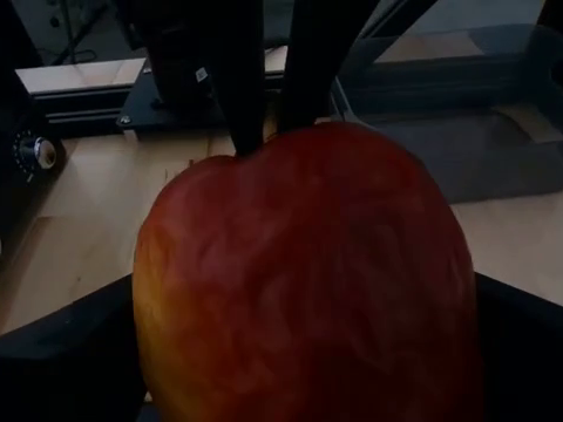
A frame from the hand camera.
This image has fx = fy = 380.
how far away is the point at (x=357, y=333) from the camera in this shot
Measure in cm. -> 6.1
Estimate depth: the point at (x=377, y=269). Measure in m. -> 0.064
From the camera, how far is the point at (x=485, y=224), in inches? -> 11.2
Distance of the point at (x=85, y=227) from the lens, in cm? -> 30.4
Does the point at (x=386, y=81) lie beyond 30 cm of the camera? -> Yes.
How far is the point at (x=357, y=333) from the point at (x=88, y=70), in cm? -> 55.4
